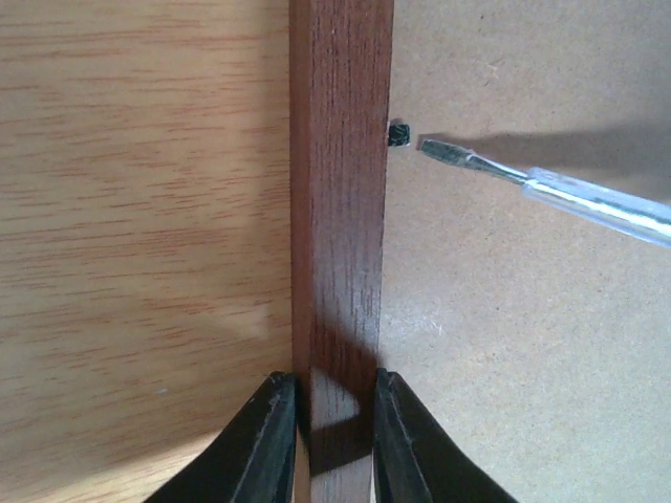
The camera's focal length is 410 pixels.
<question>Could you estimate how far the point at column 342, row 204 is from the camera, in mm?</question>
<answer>78 mm</answer>
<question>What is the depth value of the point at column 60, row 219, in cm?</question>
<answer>7.5 cm</answer>
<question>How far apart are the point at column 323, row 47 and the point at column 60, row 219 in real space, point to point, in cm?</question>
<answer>5.7 cm</answer>
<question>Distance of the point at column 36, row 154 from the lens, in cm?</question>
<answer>7.1 cm</answer>
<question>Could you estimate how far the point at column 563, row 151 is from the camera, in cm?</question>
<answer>10.3 cm</answer>
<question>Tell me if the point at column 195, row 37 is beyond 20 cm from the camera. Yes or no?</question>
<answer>No</answer>
